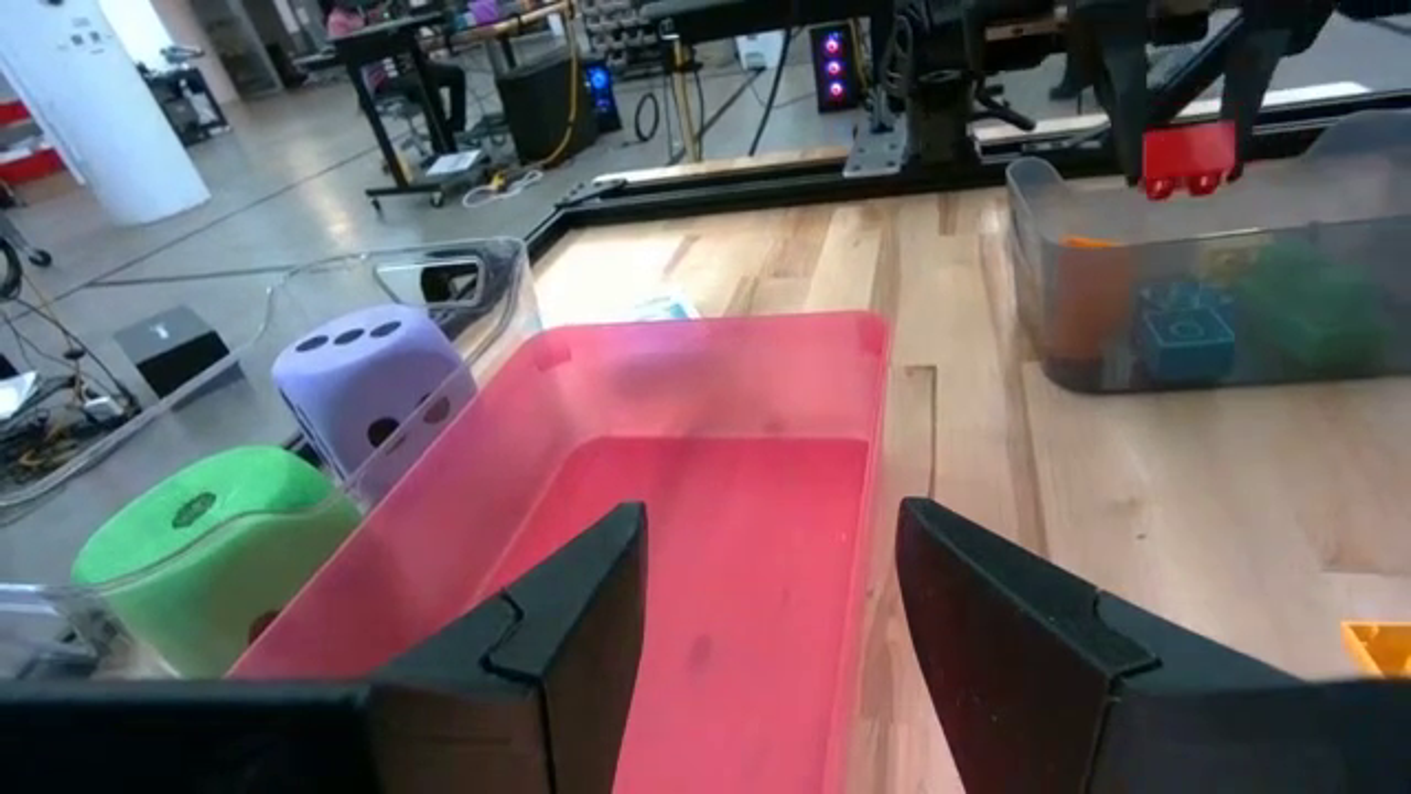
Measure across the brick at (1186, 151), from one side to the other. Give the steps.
Real size: about 2.7 cm
Edge pixels: (1183, 126), (1192, 192)
Apparent size = sqrt((1192 - 1183)^2 + (192 - 126)^2) = 67 px
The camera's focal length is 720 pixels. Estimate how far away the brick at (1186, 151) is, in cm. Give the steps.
Distance = focal length * real size / apparent size = 720 * 2.7 / 67 = 29.0 cm
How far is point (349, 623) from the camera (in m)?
0.256
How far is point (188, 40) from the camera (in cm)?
514.6
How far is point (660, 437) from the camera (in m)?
0.390
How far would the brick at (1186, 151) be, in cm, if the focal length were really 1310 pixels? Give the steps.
Distance = focal length * real size / apparent size = 1310 * 2.7 / 67 = 52.8 cm
